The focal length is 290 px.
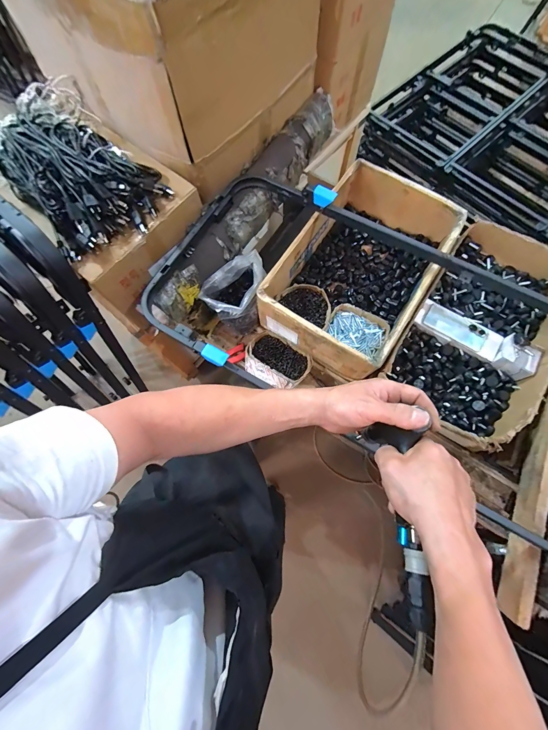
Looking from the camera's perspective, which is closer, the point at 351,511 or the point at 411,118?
the point at 351,511

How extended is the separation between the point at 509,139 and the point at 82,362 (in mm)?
2225

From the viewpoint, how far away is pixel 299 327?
72.1 cm

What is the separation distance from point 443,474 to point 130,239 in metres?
0.75

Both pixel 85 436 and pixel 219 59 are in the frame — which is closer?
pixel 85 436

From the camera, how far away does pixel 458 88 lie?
4.787ft

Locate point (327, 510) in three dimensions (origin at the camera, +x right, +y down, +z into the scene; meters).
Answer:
(0.248, 0.668, 1.337)

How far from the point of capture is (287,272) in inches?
31.77

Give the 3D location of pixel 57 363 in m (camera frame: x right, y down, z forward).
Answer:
(-0.528, -0.004, 0.710)

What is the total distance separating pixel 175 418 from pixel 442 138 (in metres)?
2.20

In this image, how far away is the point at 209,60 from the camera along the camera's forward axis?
583 millimetres

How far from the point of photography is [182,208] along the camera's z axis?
0.71m

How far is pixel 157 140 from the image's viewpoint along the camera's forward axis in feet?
2.34

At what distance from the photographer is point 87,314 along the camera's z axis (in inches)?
27.97

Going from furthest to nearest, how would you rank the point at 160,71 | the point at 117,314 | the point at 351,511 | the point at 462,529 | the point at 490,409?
the point at 351,511, the point at 117,314, the point at 490,409, the point at 160,71, the point at 462,529

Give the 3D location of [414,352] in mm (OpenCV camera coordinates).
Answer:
(387, -34, 800)

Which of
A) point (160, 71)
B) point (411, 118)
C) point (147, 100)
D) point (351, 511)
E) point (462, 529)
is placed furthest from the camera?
point (411, 118)

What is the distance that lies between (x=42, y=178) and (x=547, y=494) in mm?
1218

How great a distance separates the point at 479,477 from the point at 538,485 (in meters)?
0.20

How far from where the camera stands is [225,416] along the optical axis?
383 mm

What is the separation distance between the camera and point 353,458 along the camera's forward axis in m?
1.35

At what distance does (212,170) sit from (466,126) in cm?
161.8

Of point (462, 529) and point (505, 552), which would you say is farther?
point (505, 552)
